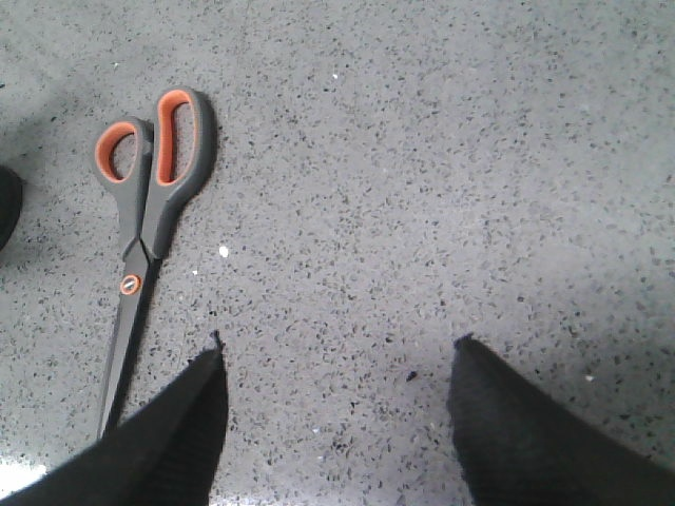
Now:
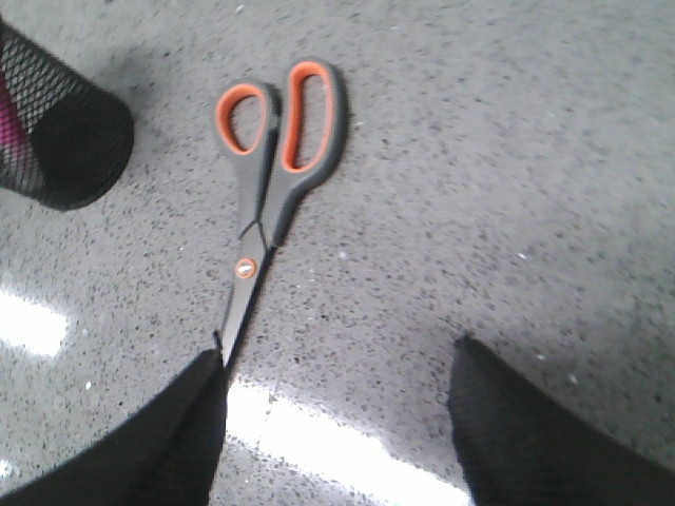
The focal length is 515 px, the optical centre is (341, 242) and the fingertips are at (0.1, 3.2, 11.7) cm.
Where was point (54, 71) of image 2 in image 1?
out of view
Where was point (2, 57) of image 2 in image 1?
out of view
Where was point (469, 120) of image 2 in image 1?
[321, 108]
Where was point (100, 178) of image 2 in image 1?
out of view
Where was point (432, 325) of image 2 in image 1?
[311, 291]
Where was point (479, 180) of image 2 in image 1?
[335, 155]
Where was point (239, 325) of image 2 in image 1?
[129, 340]
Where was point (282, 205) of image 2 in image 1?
[159, 217]
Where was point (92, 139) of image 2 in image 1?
out of view
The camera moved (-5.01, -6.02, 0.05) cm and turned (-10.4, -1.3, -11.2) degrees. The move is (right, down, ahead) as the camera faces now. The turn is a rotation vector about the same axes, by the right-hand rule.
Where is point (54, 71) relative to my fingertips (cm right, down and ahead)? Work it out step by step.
Same point in image 1: out of view, so can't triangulate
Depth by eye ≈ 28.2 cm
Right of the camera ≈ -15.5 cm
Down from the camera ≈ -9.3 cm
Offset = (right, down, depth) - fingertips = (-15.5, -9.3, 28.2) - (0.1, 3.2, 11.7) = (-15.6, -12.5, 16.5) cm
Between the fingers? no
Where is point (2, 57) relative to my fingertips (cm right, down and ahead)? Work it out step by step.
Same point in image 1: out of view, so can't triangulate
Depth by eye ≈ 23.9 cm
Right of the camera ≈ -15.6 cm
Down from the camera ≈ -8.5 cm
Offset = (right, down, depth) - fingertips = (-15.6, -8.5, 23.9) - (0.1, 3.2, 11.7) = (-15.7, -11.7, 12.2) cm
Between the fingers? no
